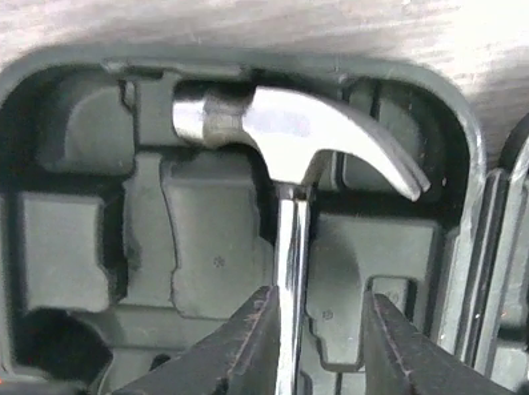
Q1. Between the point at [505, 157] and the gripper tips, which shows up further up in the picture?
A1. The point at [505, 157]

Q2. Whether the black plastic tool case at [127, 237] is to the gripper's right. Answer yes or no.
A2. No

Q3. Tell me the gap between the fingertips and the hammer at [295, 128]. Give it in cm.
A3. Approximately 4.9 centimetres

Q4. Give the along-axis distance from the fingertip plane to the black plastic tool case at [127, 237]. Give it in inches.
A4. Approximately 1.1 inches

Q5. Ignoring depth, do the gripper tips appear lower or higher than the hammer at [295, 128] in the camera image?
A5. Lower

